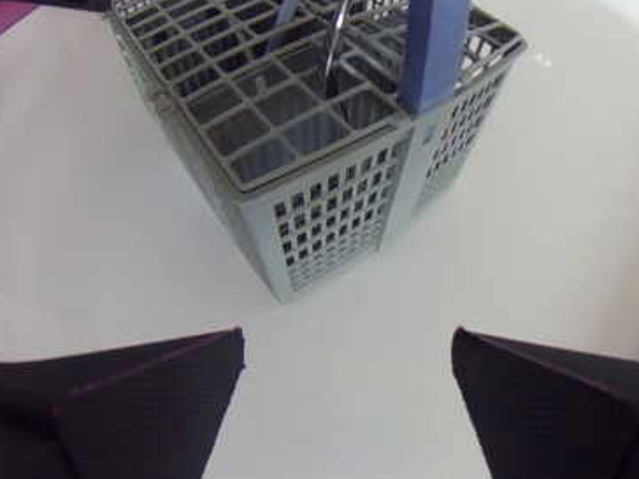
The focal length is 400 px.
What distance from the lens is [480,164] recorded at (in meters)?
0.263

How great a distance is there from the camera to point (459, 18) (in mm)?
103

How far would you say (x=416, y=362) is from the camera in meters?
0.205

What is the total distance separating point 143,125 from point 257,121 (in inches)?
7.85

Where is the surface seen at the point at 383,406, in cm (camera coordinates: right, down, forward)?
(3.2, 8.8, 19.5)

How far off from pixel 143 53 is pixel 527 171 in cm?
25.7

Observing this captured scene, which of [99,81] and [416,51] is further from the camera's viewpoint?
[99,81]

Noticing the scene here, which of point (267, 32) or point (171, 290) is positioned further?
point (171, 290)

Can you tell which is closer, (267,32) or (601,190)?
(267,32)

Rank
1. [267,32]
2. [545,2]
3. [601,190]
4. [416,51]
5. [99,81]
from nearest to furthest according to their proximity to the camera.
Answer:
1. [416,51]
2. [267,32]
3. [601,190]
4. [99,81]
5. [545,2]

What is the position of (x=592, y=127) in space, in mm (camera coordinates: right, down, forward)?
(240, -100, 283)

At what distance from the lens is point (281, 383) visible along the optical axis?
0.661ft

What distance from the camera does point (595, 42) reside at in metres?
0.351

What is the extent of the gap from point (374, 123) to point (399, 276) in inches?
4.43

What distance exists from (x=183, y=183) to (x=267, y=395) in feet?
0.487

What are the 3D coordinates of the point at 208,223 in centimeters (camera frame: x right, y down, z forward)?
(-7.0, -1.0, 24.4)

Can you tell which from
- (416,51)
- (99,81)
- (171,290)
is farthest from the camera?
(99,81)

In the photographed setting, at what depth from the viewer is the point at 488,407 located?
8.0cm

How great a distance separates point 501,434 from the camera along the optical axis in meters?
0.073

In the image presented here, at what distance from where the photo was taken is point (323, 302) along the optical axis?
0.221 metres

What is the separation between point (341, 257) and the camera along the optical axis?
20.7cm

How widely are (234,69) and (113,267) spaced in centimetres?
15.3

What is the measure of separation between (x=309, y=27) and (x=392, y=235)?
0.121 m
